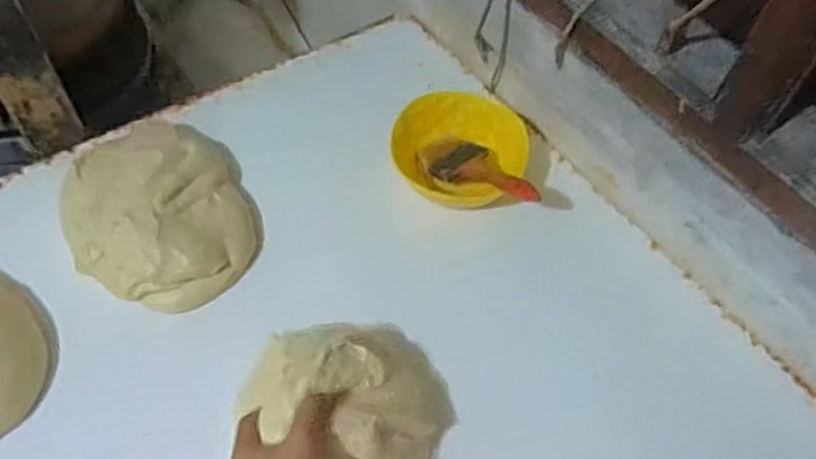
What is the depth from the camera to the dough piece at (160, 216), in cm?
74.2
